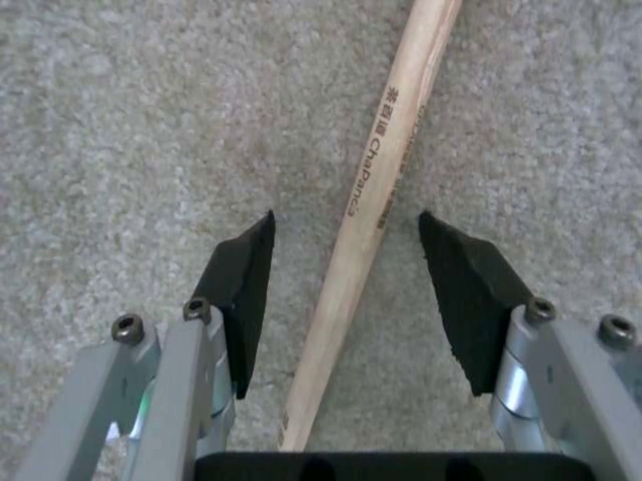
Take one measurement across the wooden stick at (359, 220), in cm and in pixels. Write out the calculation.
True size ≈ 1.6 cm
Edge pixels: (343, 215), (384, 229)
Size in the image = √((384 − 343)² + (229 − 215)²) = 43 px
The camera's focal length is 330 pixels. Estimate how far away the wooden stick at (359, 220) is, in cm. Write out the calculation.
Distance from the camera = focal length × true size ÷ size in the image = 330 × 1.6 ÷ 43 = 12.3 cm
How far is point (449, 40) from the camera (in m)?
0.116
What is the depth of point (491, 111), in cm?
11.9
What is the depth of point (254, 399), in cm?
15.1
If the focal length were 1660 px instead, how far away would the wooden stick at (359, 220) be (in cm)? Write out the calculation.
Distance from the camera = focal length × true size ÷ size in the image = 1660 × 1.6 ÷ 43 = 61.8 cm
